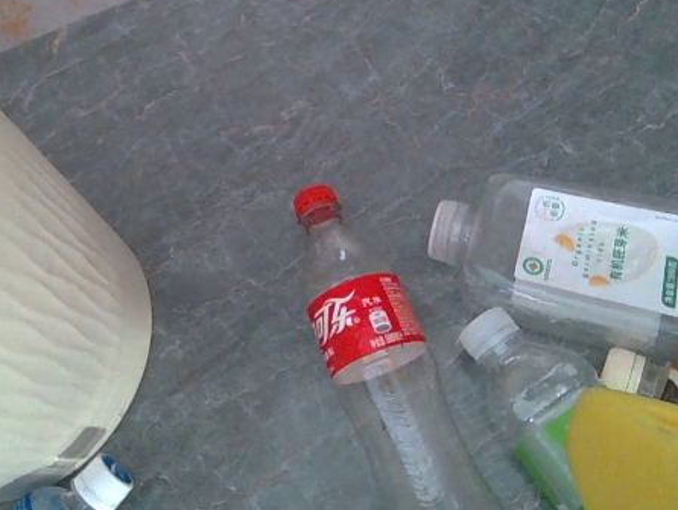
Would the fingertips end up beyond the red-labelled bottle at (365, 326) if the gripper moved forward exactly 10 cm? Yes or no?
No.
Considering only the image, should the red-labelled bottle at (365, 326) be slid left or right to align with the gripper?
Left.
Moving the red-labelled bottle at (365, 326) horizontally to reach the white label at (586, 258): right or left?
Right.
